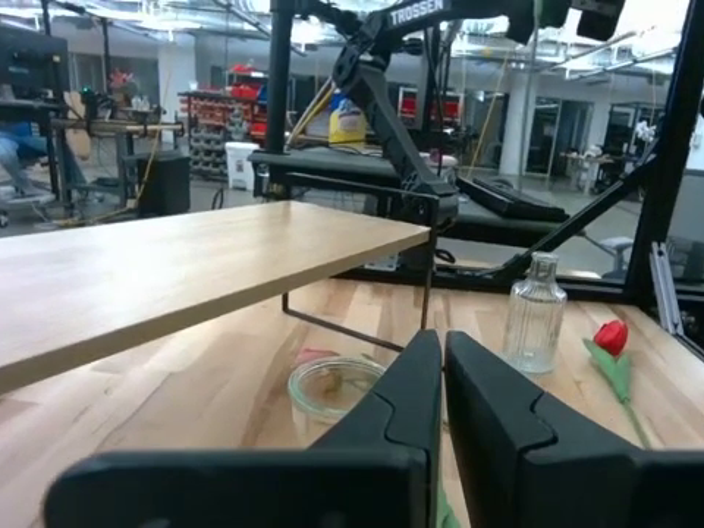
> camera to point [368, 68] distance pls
750 millimetres
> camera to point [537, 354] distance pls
505 millimetres
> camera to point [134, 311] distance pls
264 millimetres
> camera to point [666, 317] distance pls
661 millimetres
